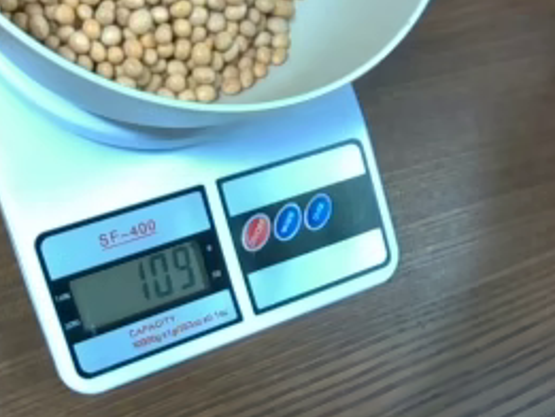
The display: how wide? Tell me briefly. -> I'd put it at 2cm.
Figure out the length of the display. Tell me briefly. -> Looks like 5cm.
